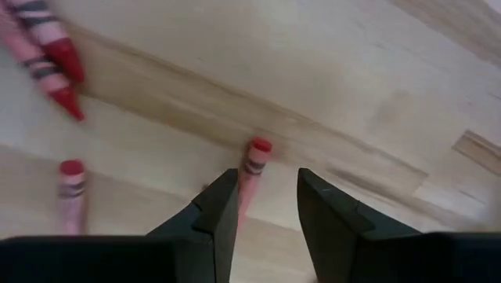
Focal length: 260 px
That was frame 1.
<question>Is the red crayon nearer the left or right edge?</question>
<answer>Left</answer>
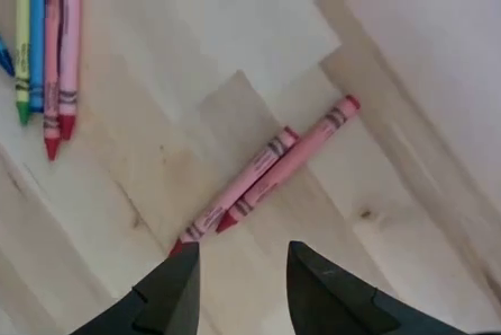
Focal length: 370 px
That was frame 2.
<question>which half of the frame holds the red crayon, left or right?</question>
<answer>Right</answer>
